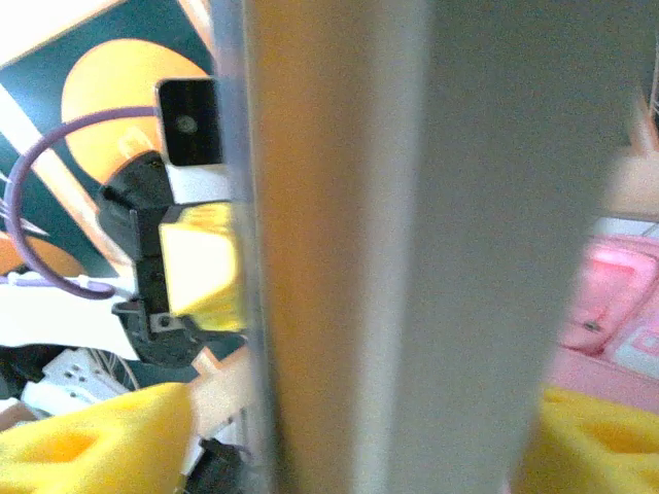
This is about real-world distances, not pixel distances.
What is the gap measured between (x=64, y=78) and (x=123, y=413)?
0.65 meters

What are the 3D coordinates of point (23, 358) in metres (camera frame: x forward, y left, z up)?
(0.412, 0.313, -0.110)

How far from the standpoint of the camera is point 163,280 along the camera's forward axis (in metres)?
0.20

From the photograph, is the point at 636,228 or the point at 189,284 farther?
the point at 636,228

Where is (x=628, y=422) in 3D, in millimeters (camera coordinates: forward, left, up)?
(69, -51, -29)

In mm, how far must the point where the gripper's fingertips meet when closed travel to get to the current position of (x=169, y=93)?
163

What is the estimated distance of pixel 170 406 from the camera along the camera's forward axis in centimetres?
8.4

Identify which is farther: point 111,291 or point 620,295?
point 620,295

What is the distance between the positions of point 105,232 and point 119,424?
258 millimetres

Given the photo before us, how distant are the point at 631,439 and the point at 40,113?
27.79 inches

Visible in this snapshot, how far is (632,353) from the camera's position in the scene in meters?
0.40

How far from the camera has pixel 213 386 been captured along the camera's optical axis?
800 mm

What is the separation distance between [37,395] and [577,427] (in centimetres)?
50.3

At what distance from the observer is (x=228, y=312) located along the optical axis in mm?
154

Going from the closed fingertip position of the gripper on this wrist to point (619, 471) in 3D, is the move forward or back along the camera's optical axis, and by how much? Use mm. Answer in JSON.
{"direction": "back", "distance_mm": 38}

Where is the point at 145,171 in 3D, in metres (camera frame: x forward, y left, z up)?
(0.264, 0.120, 0.052)

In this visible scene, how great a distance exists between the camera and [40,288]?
14.61 inches

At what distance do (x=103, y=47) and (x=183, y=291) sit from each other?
0.59 metres

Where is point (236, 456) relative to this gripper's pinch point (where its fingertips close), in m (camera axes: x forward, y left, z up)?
(0.412, 0.118, -0.222)

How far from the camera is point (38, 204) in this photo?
0.57m

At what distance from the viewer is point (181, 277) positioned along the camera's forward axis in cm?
14.2

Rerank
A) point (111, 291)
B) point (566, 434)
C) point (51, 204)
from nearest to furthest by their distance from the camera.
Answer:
point (566, 434) < point (111, 291) < point (51, 204)

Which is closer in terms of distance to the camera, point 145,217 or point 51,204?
point 145,217

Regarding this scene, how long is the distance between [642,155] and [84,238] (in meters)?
0.86

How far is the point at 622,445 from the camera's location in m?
0.07

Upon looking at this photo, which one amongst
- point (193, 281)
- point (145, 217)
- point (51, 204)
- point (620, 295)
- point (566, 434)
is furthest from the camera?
point (51, 204)

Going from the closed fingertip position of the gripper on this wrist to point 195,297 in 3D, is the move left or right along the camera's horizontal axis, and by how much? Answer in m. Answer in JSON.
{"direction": "left", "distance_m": 0.048}
